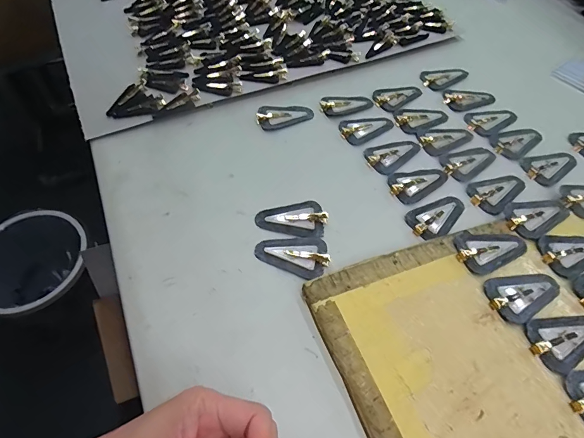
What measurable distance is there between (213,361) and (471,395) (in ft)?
0.654

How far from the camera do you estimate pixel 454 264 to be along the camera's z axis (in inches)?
13.28

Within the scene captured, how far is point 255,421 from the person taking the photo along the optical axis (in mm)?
219

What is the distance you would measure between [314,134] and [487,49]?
1.019 feet

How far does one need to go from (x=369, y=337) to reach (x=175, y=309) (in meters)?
0.166

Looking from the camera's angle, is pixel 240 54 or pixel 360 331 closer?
pixel 360 331

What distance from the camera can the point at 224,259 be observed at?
345mm

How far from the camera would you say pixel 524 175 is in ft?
1.357

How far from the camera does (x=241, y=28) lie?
1.737 ft

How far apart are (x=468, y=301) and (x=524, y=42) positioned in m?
0.450

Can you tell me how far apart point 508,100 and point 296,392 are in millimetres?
454

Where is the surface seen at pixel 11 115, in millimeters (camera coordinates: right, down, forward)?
(-857, -316, 1124)

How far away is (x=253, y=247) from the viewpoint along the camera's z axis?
35.4 centimetres

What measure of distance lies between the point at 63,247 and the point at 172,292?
85.2 cm

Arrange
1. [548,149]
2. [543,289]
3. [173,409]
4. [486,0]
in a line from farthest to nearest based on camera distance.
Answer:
[486,0] → [548,149] → [543,289] → [173,409]

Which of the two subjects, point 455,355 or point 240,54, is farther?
point 240,54

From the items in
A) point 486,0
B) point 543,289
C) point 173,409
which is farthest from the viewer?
point 486,0

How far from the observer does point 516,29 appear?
22.41 inches

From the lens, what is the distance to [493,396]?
27.5cm

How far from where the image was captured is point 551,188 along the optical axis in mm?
403

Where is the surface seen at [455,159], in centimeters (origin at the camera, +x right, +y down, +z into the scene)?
(18.7, -6.9, 42.2)

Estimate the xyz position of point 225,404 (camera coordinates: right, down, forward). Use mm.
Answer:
(-41, 113, 225)
